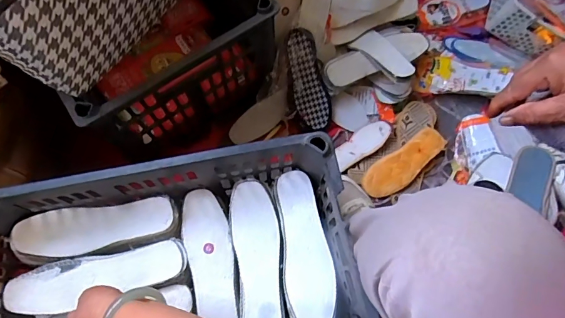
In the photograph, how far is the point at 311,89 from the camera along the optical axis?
2.422 feet

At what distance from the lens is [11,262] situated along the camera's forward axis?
51.7 centimetres

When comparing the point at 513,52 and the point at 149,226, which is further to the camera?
the point at 513,52

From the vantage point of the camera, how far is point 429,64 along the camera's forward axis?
81.1 cm

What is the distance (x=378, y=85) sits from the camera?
0.771 meters

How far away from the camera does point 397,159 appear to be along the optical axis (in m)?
0.733

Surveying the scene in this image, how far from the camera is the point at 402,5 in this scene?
2.538ft

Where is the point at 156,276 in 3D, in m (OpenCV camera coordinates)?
(-0.179, 0.167, 0.519)

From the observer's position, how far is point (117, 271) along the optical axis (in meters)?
0.522

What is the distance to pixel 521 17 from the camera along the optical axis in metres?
0.759

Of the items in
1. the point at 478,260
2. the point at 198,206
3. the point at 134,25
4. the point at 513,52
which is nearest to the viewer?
the point at 478,260

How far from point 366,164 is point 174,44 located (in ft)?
1.540

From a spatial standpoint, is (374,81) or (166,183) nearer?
(166,183)

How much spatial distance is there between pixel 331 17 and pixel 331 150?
36.8 centimetres

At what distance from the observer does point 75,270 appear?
1.701ft

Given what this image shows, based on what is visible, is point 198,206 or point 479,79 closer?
point 198,206

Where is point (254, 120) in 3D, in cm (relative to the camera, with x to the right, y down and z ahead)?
(-5.6, -7.7, 73.8)

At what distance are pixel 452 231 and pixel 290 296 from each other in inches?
12.77

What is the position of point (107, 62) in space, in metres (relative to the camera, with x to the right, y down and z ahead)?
(-0.243, -0.134, 0.496)

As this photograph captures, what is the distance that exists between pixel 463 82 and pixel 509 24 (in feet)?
0.531

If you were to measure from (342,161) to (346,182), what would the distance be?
0.059 metres

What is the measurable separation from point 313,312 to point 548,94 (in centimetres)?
37.3

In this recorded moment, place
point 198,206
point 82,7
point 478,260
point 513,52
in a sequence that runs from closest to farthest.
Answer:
point 478,260 → point 82,7 → point 198,206 → point 513,52
